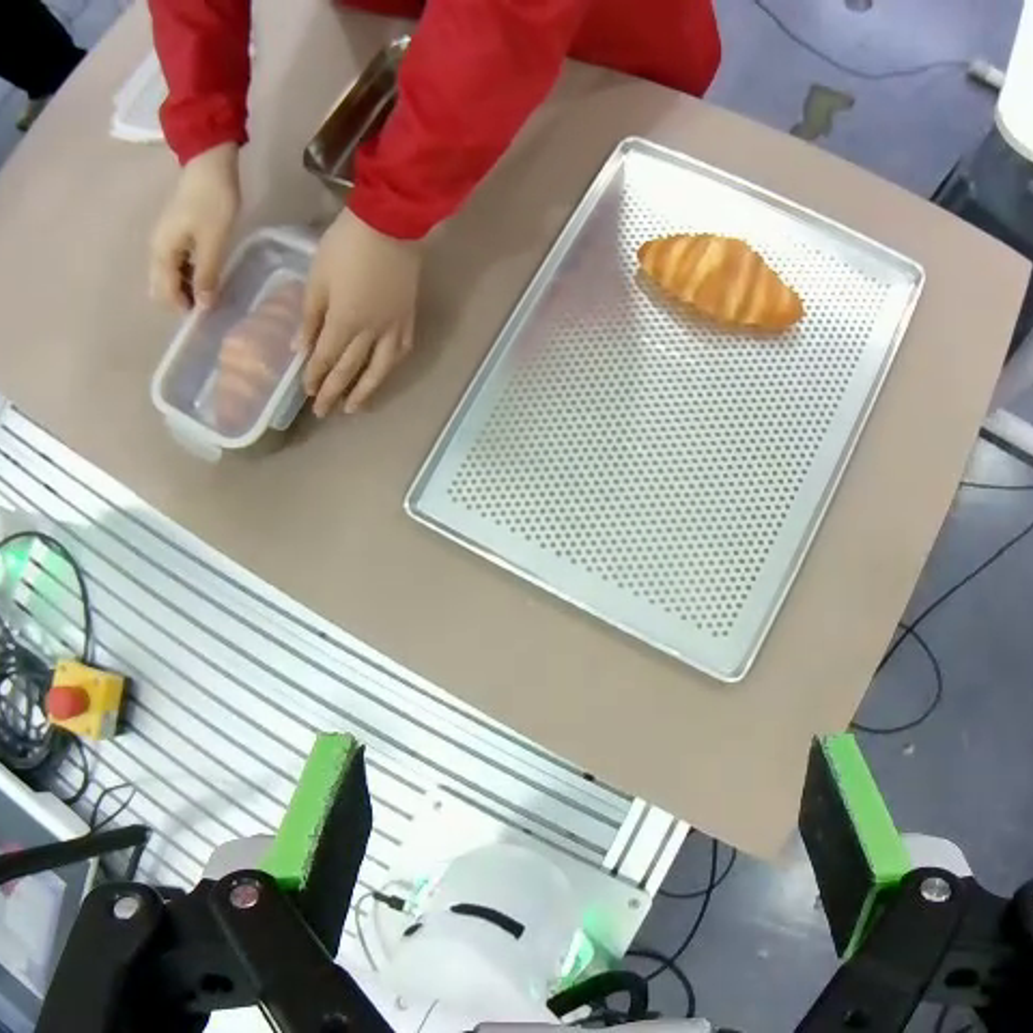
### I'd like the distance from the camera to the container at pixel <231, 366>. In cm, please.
63.8cm

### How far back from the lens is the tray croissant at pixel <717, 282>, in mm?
607mm

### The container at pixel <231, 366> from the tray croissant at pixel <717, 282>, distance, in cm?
42.9cm

